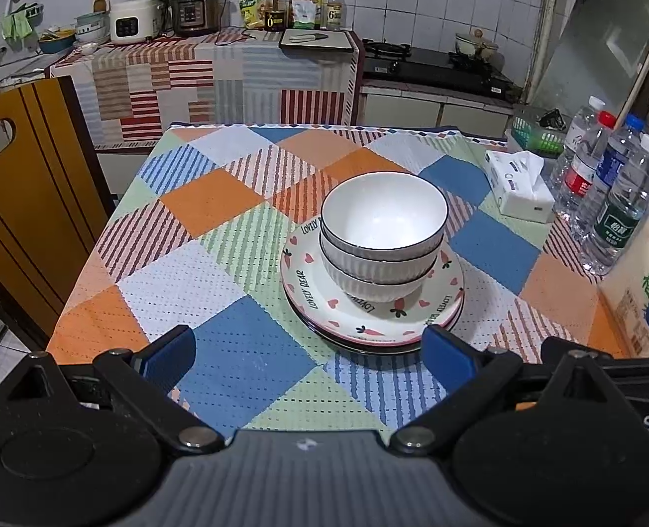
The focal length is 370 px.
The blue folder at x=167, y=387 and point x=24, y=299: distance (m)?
Not in the image
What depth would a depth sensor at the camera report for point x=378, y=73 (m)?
About 1.36m
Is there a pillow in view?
No
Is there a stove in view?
Yes
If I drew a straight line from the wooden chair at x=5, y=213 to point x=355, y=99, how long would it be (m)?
About 1.28m
